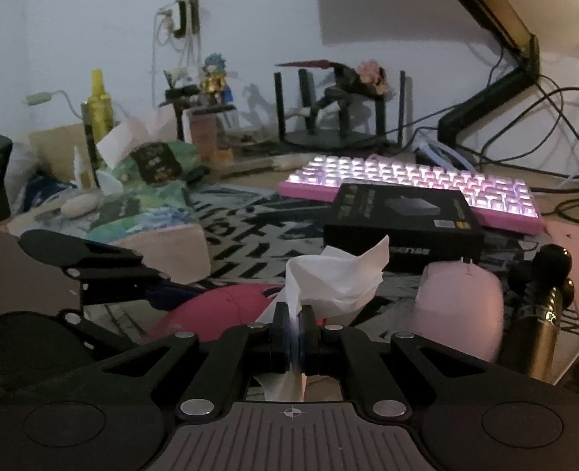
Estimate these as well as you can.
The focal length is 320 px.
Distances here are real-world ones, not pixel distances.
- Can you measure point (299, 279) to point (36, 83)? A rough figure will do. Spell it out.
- Two hundred fourteen centimetres.
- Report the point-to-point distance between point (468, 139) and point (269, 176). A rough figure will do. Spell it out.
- Forty centimetres.
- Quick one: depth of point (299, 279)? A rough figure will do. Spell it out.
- Fourteen centimetres.
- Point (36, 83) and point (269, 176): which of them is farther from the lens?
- Point (36, 83).
